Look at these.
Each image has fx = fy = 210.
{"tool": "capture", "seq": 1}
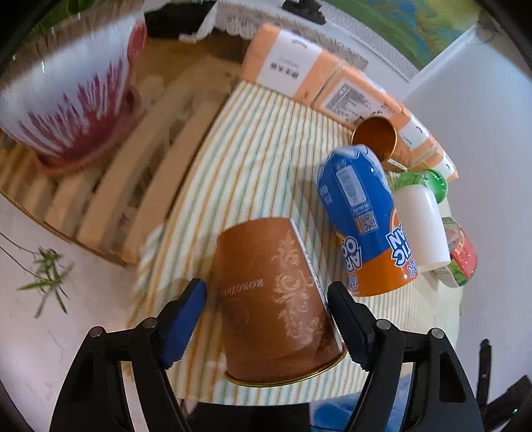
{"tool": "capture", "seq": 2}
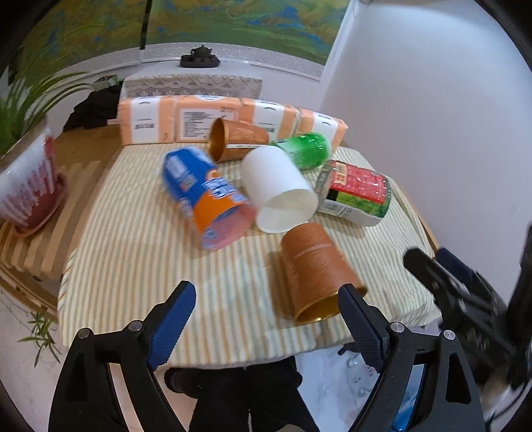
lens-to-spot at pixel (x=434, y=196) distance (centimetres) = 72
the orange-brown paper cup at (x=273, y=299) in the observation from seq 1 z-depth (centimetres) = 9
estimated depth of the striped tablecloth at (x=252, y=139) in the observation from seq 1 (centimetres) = 19
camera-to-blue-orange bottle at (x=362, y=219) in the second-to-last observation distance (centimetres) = 15
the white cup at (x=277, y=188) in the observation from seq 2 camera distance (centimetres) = 21
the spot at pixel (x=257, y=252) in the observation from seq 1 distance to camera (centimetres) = 10
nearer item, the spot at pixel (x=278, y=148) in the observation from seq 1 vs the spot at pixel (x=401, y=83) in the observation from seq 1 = spot at pixel (x=278, y=148) in the observation from seq 1
